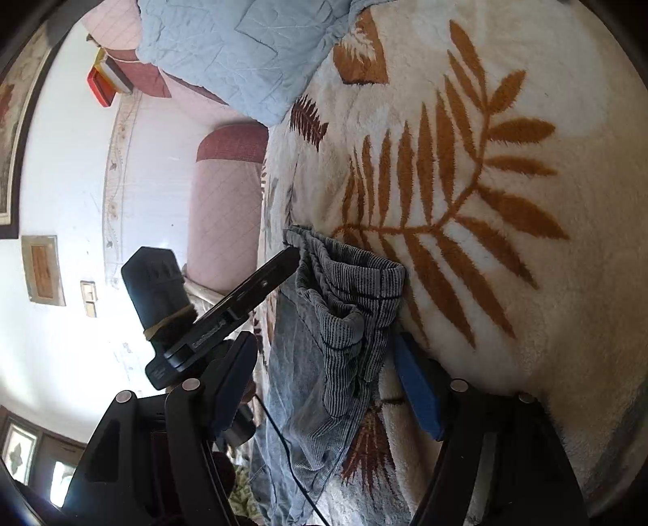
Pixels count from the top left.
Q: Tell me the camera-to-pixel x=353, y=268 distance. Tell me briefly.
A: I'd say 0.111 m.
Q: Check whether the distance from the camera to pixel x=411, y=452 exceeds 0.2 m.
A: No
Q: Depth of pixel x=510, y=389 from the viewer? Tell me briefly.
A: Depth: 0.055 m.
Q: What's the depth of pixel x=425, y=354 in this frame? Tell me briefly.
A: The depth is 0.089 m.
